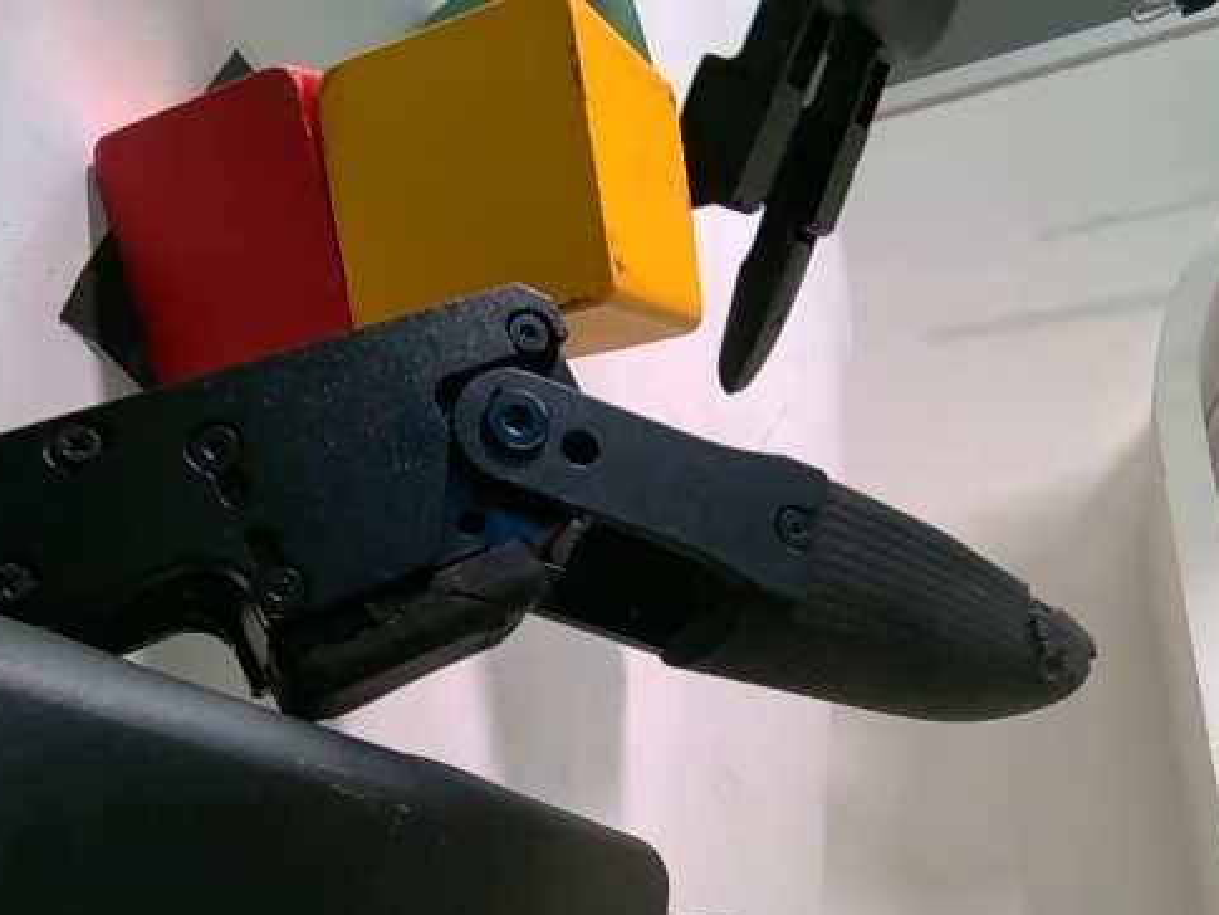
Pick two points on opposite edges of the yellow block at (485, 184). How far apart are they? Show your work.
Physical size ≈ 6.2 cm
Opposite edges: (334, 204), (683, 159)
Size in the image = sqrt((683 - 334)^2 + (204 - 159)^2) = 352 px
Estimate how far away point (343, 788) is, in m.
0.07
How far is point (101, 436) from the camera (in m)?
0.07
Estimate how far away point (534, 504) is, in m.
0.09
